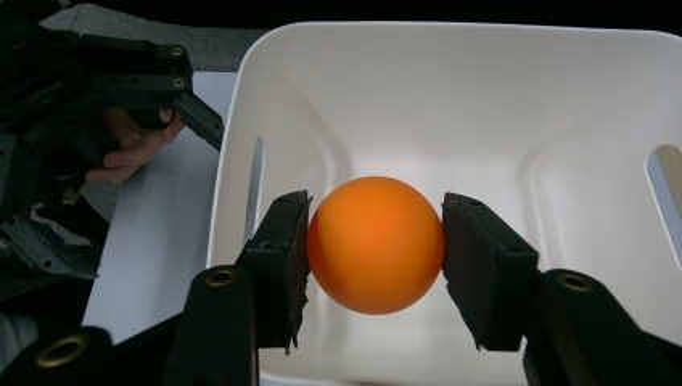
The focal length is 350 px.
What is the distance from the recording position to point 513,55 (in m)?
0.22

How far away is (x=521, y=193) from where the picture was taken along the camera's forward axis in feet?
1.03

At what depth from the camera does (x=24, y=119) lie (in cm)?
18.0

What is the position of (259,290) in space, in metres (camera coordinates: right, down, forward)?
(-0.017, 0.020, 0.073)

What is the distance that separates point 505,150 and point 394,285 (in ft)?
0.87

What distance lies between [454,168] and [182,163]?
0.25 m

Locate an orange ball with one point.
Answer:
(375, 243)

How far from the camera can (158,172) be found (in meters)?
0.32

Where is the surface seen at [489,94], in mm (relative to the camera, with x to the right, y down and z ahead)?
(107, -71, 250)

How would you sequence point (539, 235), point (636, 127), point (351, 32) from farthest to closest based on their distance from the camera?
1. point (539, 235)
2. point (636, 127)
3. point (351, 32)

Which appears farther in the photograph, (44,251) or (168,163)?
(168,163)

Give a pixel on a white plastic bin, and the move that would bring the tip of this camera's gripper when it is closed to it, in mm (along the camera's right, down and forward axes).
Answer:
[481,103], offset (96, -73, 146)

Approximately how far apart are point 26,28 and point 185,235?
0.581 ft

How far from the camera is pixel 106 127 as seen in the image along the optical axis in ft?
0.81

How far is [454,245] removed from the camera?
89 mm

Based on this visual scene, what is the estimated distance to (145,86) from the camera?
0.646 feet

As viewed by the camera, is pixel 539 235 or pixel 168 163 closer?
pixel 539 235

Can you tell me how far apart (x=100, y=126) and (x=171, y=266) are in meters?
0.12

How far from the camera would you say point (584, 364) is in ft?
0.16
